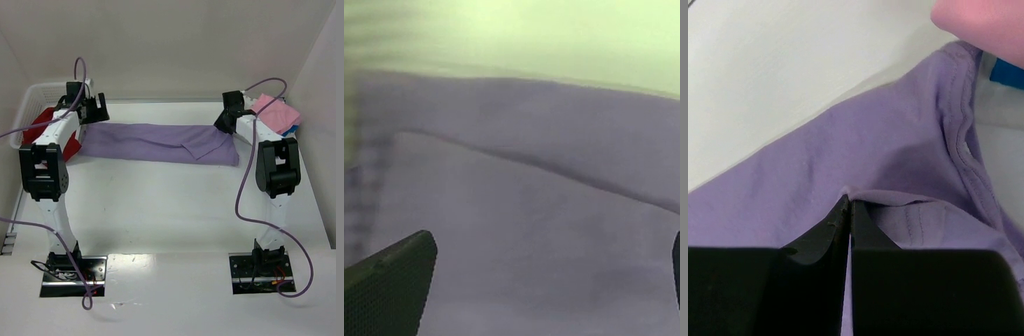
What depth would a depth sensor at the camera report for the cloth @ column 662, row 254 (m)? Estimated at 0.260 m.
Please estimate how far point column 476, row 230 lies from the cloth @ column 662, row 254. (Unit: m) Approximately 0.110 m.
distance camera point column 483, row 203
(Unit: m) I'd estimate 0.253 m.
